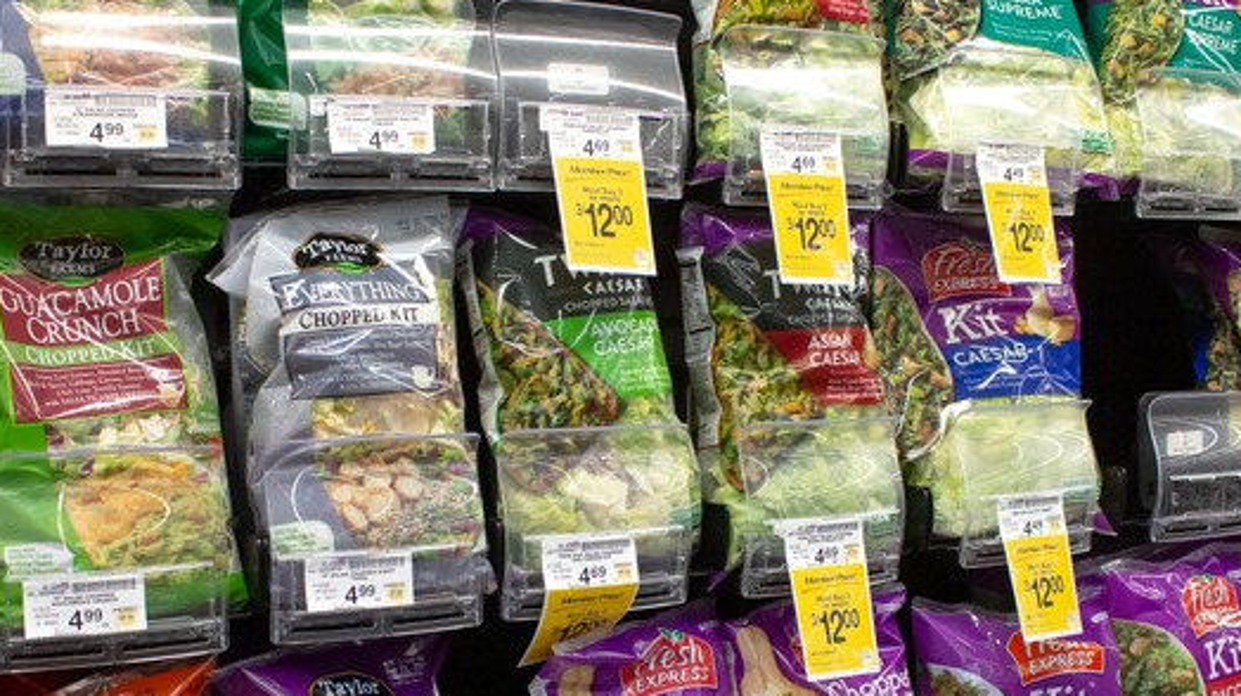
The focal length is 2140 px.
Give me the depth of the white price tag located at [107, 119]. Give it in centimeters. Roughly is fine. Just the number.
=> 137
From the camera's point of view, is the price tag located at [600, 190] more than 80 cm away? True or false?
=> true
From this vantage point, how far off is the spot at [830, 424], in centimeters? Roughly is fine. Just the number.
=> 165
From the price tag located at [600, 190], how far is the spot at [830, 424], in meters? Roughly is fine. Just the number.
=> 0.28
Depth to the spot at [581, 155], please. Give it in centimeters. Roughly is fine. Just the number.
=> 152
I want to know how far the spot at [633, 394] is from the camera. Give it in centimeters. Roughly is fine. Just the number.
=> 160
